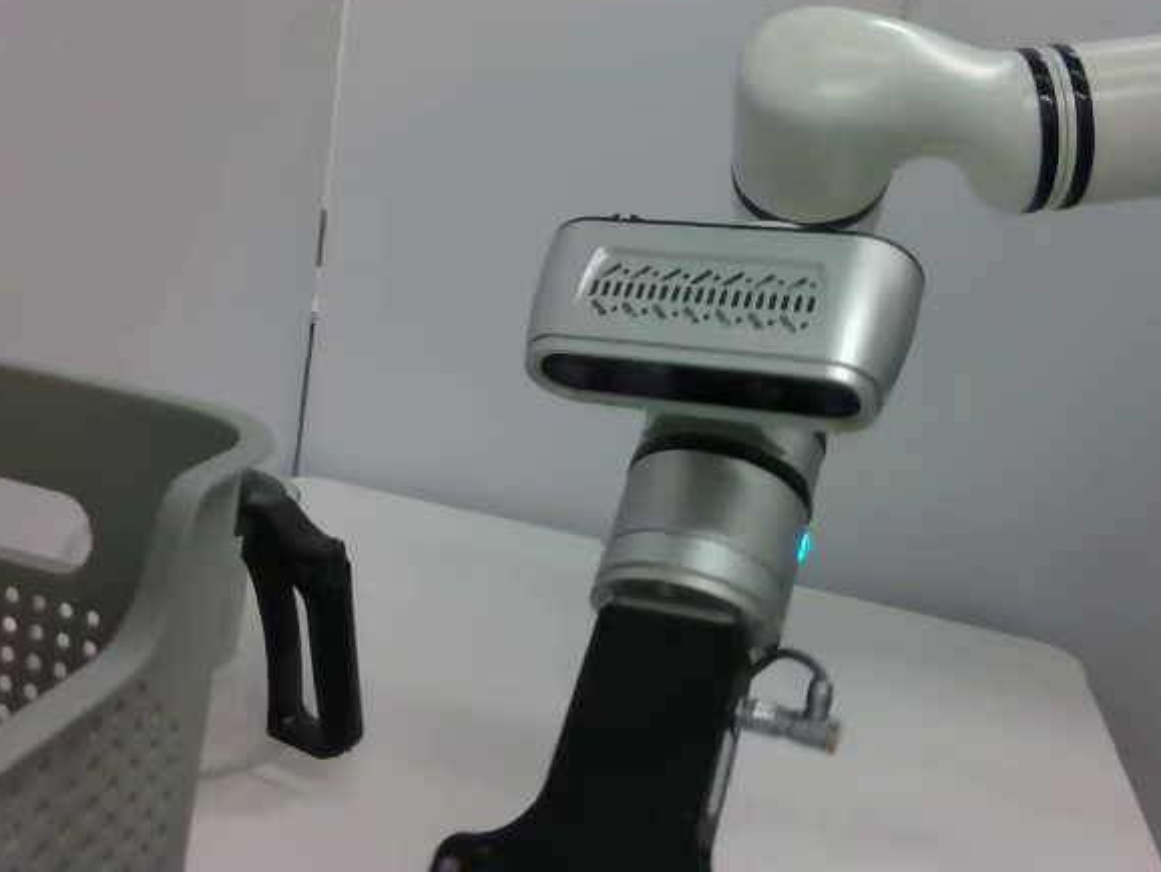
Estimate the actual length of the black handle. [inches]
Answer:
~4.4in
